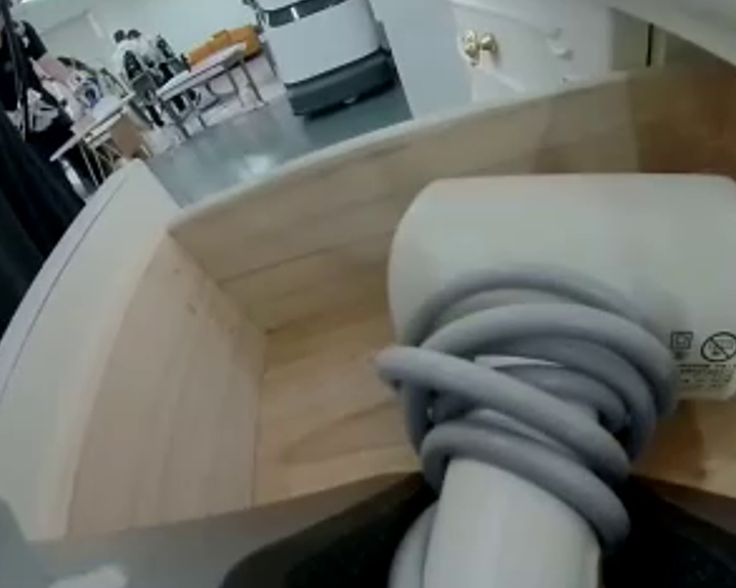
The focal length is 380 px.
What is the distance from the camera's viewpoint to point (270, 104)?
10.344 ft

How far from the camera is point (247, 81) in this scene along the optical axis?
11.333 feet

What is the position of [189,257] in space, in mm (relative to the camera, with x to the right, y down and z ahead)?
(-82, -16, 183)

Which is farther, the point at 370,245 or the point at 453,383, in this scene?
the point at 370,245

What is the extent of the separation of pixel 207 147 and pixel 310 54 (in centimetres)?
135.0

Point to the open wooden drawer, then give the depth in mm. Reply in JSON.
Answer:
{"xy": [202, 395], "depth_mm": 161}

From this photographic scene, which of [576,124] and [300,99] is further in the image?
[300,99]

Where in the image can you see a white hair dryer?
(579, 282)

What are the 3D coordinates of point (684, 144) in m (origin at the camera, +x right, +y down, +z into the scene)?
(0.138, -0.073, 0.125)

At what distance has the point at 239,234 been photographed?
0.178 m

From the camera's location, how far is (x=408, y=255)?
0.340 ft

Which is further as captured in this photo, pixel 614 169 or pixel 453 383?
pixel 614 169

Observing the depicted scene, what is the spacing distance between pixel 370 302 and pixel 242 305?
6.4 cm

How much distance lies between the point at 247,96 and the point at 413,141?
3.736m

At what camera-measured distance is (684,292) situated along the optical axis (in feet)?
0.238

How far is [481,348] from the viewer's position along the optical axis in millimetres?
80

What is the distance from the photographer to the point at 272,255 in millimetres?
184

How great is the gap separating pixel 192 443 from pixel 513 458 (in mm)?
124

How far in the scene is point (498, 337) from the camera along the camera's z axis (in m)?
0.078
